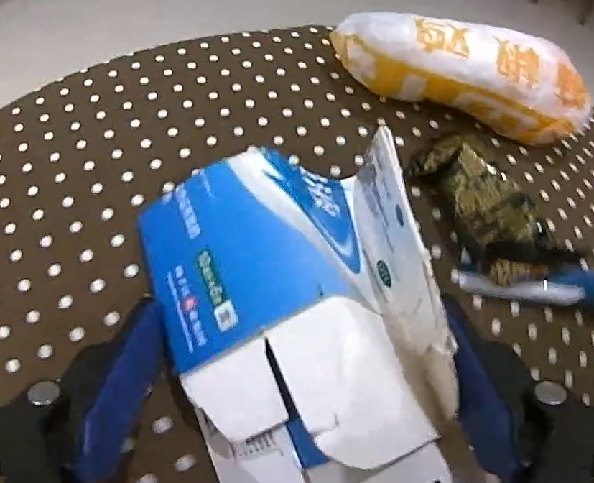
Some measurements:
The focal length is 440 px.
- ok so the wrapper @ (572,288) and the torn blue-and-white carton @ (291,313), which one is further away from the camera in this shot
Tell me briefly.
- The wrapper, by depth.
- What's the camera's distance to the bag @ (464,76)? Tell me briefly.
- Around 0.182 m.
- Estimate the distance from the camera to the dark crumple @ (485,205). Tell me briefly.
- Its depth is about 0.167 m.
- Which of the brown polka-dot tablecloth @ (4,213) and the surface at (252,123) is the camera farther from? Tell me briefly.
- The surface at (252,123) sits farther back.
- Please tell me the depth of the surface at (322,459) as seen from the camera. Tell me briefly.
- Depth: 0.095 m.
